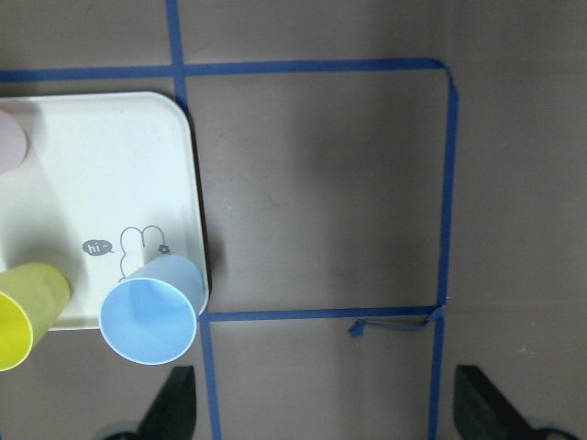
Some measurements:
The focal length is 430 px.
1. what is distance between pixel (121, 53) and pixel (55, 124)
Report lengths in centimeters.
8.6 centimeters
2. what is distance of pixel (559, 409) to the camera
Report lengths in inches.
Maybe 18.4 inches.
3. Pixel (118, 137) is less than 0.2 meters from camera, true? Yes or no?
No.
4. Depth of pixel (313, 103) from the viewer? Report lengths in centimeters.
37.5 centimeters.
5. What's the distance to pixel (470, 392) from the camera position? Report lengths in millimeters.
It's 132 millimeters away.
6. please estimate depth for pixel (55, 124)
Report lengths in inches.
It's about 14.7 inches away.
